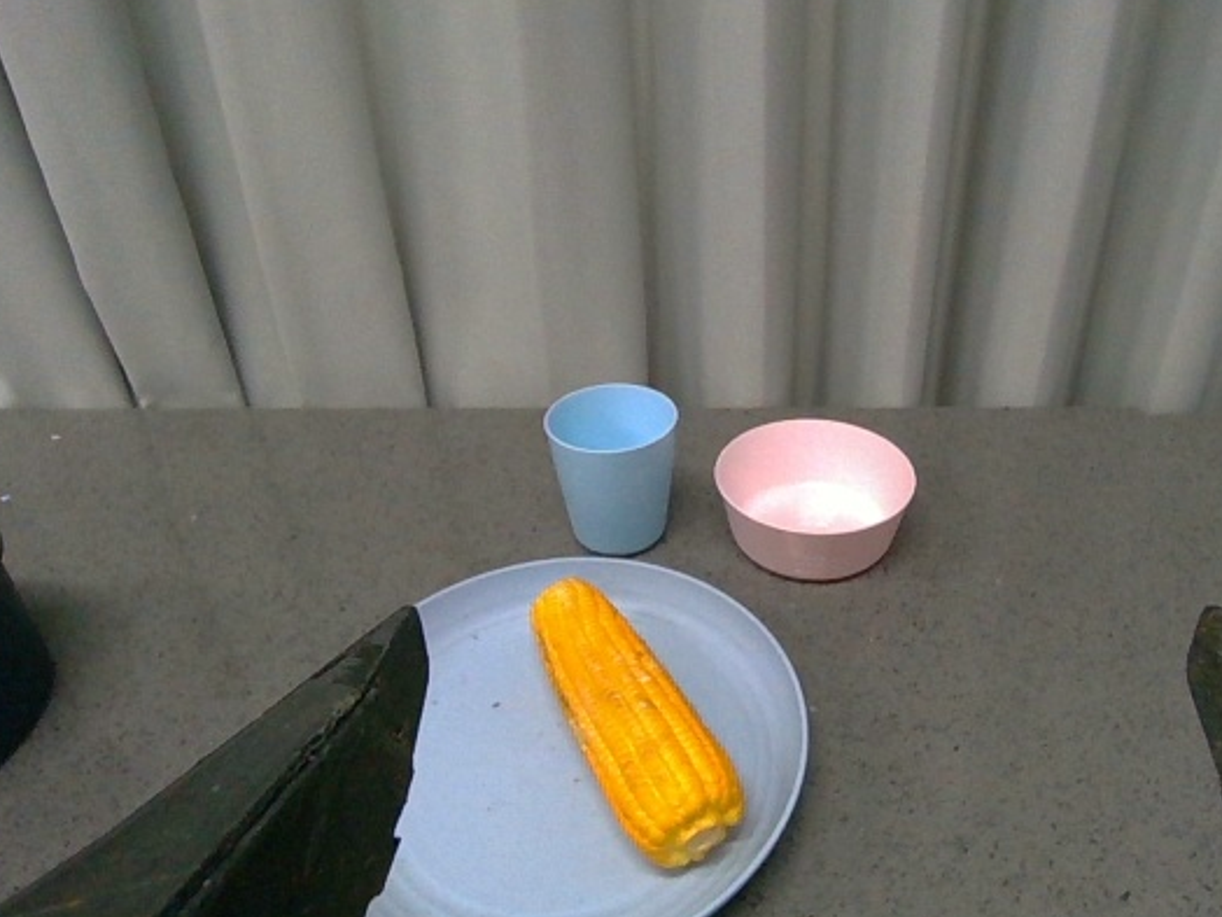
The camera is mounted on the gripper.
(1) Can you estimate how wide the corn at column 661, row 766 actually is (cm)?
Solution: around 4.7 centimeters
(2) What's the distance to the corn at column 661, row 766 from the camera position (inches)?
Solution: around 14.5 inches
